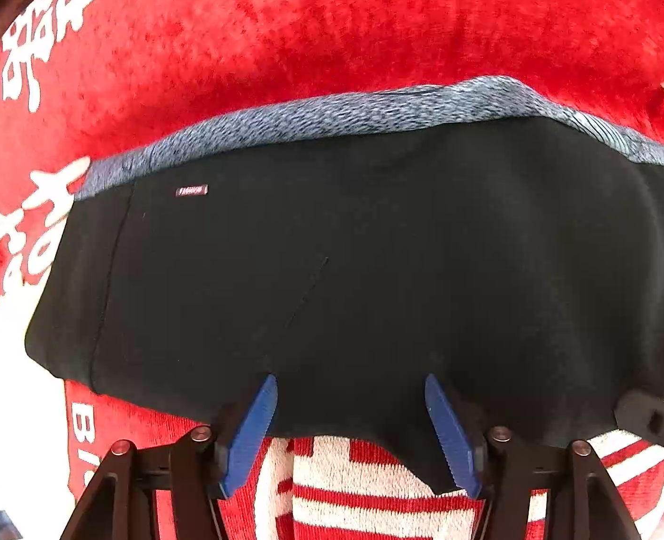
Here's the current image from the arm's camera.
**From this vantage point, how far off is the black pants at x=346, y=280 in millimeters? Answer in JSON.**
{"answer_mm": 144}

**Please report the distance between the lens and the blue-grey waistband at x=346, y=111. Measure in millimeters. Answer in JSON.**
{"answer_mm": 168}

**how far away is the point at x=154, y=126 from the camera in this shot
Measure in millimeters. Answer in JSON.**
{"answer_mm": 224}

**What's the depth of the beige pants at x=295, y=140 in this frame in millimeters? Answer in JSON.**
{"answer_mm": null}

